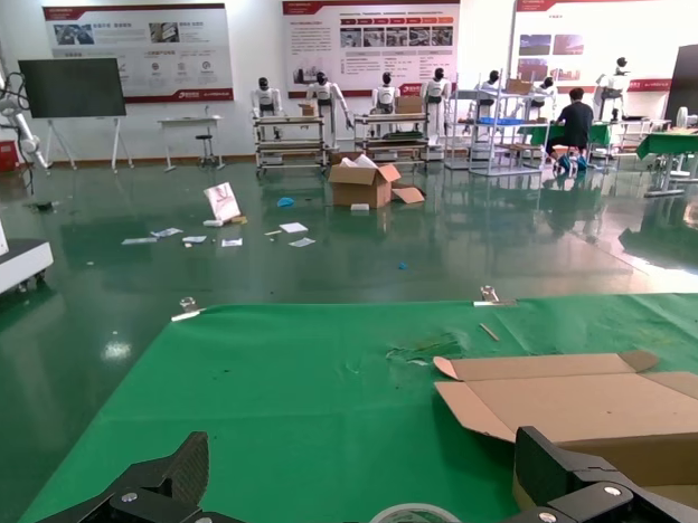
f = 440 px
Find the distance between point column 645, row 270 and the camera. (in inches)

109.4 inches

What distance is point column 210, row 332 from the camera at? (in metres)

0.733 metres

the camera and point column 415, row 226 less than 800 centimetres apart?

Yes

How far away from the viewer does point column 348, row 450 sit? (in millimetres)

482 millimetres

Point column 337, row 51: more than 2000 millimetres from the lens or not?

Yes

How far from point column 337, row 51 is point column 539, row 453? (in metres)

6.210 metres

